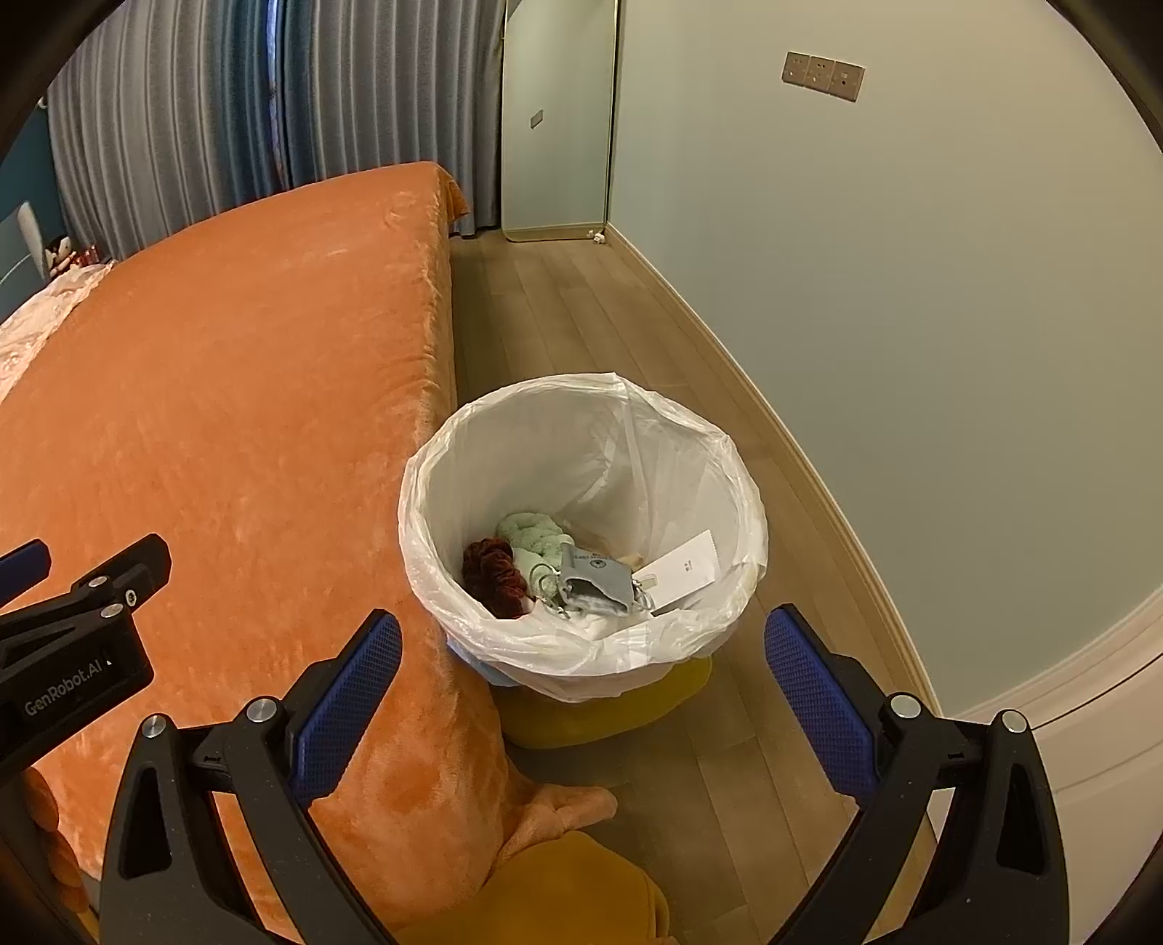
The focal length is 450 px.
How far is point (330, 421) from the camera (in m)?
0.373
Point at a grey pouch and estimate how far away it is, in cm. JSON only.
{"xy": [595, 585], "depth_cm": 36.9}
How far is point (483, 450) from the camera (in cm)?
36.7
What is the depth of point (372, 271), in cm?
57.4
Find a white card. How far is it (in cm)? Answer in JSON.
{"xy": [684, 569], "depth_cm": 37.7}
